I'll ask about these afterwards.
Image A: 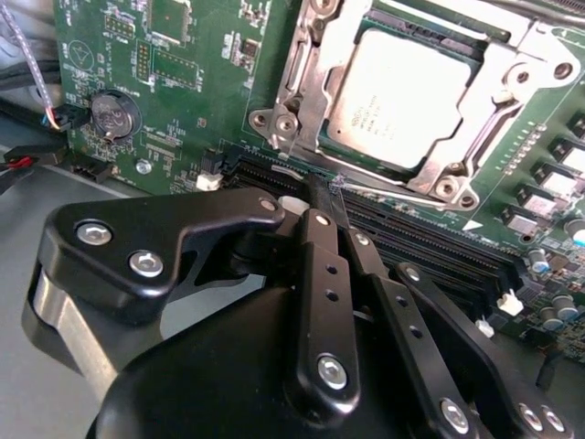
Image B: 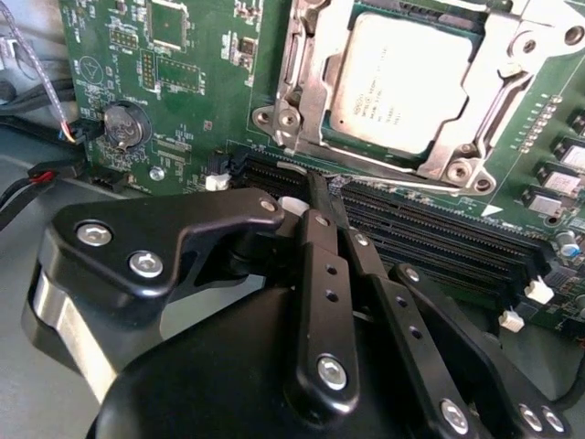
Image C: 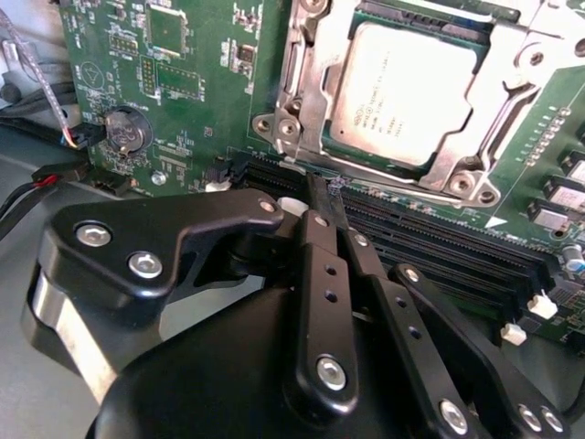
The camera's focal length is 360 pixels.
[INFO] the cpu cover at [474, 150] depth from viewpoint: 12.6 centimeters
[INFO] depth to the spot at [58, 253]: 6.6 centimeters
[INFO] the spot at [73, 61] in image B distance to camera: 16.5 centimeters
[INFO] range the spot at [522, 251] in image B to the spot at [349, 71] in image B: 10.5 centimeters
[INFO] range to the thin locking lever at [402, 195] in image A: 15.5 centimeters
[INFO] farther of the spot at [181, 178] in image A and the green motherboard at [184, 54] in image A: the spot at [181, 178] in image A
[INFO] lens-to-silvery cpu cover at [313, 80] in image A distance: 13.2 centimeters
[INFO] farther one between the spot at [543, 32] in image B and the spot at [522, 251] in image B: the spot at [522, 251] in image B
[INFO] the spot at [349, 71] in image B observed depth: 12.7 centimeters
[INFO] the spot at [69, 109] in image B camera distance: 19.9 centimeters
